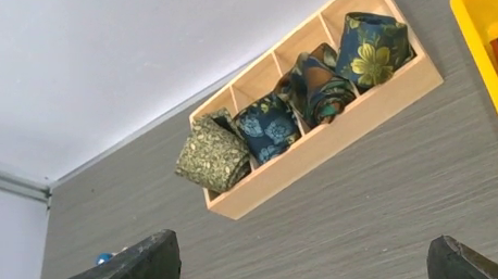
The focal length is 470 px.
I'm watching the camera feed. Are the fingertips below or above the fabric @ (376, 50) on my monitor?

Below.

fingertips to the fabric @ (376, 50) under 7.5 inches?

No.

